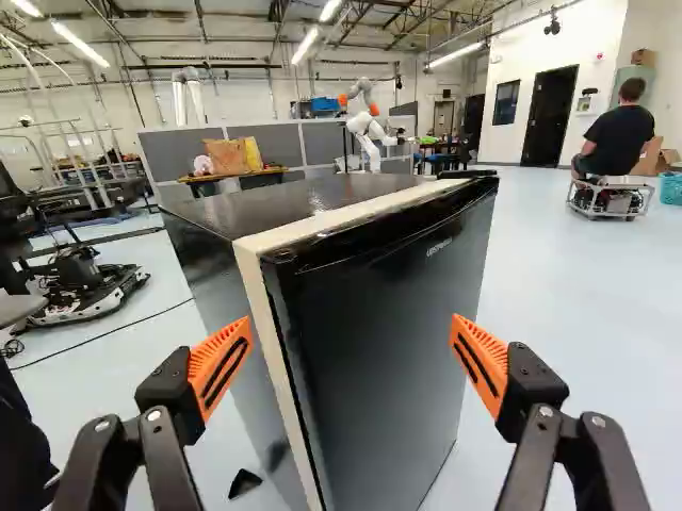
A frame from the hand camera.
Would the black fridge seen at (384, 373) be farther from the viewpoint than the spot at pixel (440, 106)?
No
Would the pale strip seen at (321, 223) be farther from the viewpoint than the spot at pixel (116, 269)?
No
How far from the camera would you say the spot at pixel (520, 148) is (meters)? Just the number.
6.398
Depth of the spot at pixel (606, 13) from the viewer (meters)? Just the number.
4.219
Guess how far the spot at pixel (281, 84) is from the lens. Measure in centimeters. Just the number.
591.1
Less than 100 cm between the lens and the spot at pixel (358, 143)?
No
